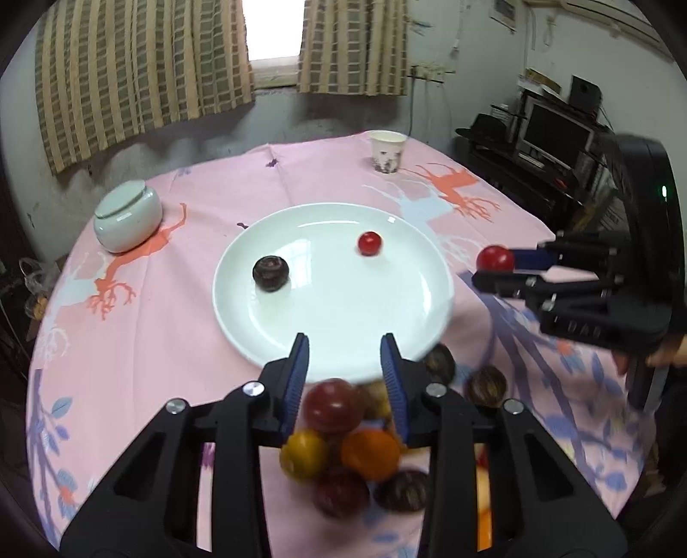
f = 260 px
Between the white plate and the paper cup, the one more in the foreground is the white plate.
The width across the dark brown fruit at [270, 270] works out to 4.0 cm.
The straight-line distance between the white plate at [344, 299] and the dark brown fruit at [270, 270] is 8.6 cm.
